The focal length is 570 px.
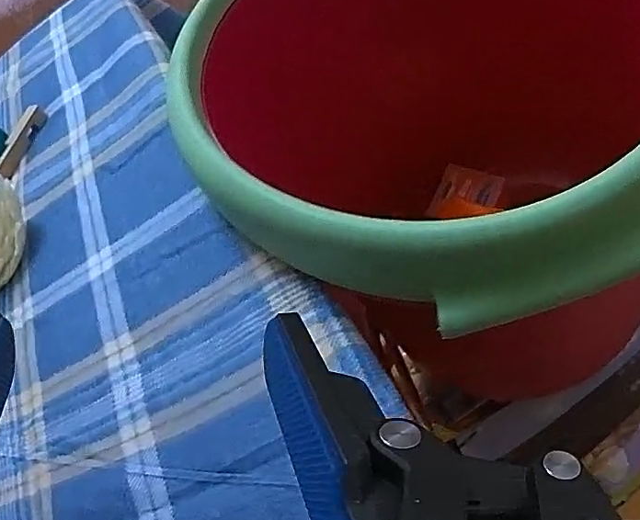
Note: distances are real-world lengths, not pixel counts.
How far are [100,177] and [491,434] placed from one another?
0.964ft

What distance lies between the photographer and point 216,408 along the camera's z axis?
178 millimetres

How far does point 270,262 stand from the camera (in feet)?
0.648

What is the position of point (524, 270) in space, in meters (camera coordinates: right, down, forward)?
(0.056, 0.004, 0.148)

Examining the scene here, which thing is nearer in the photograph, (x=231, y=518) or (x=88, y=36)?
(x=231, y=518)

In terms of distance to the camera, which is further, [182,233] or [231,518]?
[182,233]

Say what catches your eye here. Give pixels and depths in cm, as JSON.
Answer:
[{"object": "orange packet", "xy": [470, 186], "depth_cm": 38.8}]

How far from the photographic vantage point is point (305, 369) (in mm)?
104

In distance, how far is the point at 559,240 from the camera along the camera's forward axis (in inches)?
5.56

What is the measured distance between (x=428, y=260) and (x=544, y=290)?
3.5cm

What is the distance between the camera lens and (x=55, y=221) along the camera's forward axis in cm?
26.0

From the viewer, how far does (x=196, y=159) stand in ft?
0.642

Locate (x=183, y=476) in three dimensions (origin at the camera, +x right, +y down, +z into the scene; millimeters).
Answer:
(-39, 70, 169)

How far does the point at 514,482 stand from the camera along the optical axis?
8.5cm

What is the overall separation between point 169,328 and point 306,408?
0.116 m

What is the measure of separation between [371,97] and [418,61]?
0.040m

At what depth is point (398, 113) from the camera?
1.197 ft

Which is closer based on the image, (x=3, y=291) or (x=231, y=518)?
(x=231, y=518)
